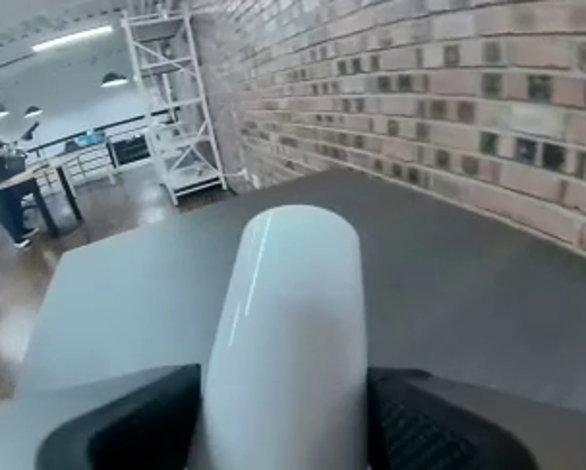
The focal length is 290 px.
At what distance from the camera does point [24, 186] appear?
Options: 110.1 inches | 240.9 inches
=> 110.1 inches
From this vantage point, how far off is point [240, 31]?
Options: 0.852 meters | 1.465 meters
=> 1.465 meters
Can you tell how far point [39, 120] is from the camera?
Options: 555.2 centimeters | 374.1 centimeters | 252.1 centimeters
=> 374.1 centimeters
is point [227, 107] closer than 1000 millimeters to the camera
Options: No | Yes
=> No
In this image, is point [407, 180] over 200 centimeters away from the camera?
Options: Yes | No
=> No
